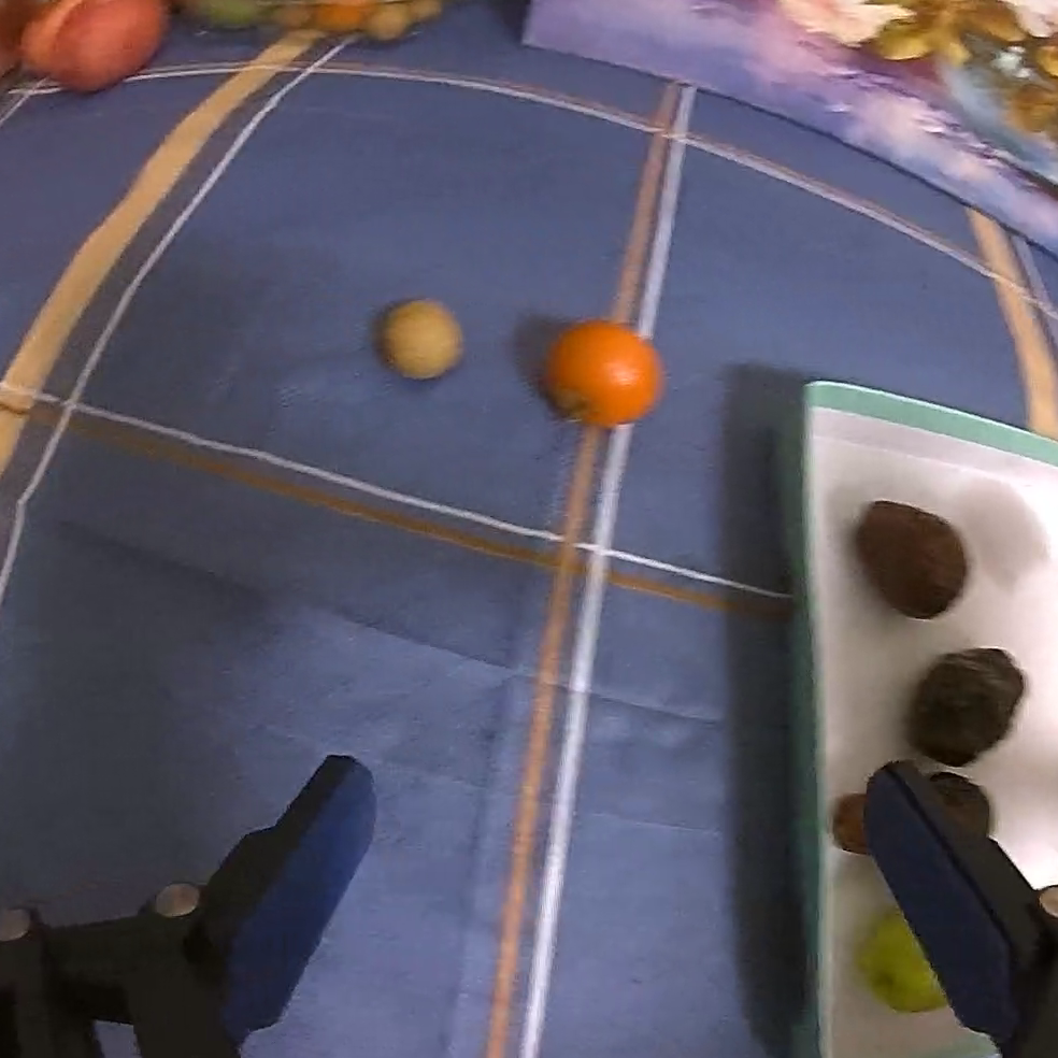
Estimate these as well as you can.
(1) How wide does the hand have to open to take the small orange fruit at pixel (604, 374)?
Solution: 3.6 cm.
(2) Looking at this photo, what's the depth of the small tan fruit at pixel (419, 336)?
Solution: 19.2 cm.
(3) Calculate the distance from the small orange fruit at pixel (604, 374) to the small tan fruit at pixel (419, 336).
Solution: 6.0 cm.
